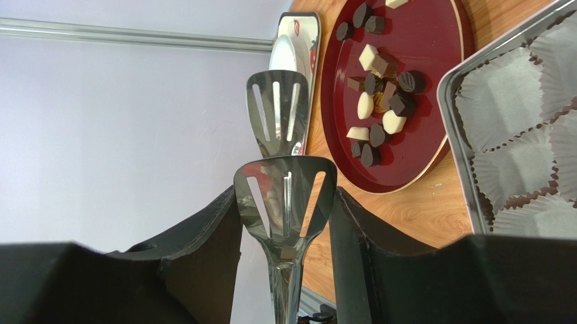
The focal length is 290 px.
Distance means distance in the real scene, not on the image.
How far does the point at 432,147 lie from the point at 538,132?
0.411 feet

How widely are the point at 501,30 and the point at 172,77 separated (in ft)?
2.62

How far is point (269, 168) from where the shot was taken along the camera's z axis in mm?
120

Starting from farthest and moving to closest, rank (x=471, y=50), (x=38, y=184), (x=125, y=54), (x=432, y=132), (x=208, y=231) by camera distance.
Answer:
(x=125, y=54), (x=38, y=184), (x=432, y=132), (x=471, y=50), (x=208, y=231)

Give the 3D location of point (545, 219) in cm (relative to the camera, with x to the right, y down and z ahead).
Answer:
(19.9, 4.5, 22.0)

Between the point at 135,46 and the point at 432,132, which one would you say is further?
the point at 135,46

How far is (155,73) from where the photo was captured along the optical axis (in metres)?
0.83

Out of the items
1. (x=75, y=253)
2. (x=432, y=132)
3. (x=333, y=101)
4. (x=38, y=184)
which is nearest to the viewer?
(x=75, y=253)

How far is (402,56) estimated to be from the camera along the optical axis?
1.228ft

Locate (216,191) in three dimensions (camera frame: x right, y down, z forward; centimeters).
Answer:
(-19.4, 8.7, 82.6)

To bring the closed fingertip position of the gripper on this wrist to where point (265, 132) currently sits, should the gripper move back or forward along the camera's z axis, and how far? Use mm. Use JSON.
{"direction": "back", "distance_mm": 19}

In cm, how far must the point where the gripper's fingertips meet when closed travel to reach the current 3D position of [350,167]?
36.3

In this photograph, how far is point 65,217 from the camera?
704mm

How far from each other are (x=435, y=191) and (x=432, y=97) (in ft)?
0.36

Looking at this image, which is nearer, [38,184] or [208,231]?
[208,231]

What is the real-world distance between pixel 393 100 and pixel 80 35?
0.84 m

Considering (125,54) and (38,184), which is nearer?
(38,184)

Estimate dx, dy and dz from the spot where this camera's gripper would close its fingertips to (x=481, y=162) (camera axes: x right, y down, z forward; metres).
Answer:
(0.167, -0.016, 0.094)

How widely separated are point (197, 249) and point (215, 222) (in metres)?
0.03

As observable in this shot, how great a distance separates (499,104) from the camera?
0.24m

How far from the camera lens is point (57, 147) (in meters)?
0.73

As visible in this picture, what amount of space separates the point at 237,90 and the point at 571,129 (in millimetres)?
813

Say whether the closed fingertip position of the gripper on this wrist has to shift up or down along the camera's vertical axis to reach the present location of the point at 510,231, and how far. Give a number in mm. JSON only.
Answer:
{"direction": "down", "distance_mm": 40}

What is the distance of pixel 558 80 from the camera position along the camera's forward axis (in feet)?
0.65

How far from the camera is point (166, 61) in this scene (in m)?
0.85

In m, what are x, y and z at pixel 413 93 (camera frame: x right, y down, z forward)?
(0.156, -0.081, 0.350)

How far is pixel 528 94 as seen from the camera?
216 millimetres
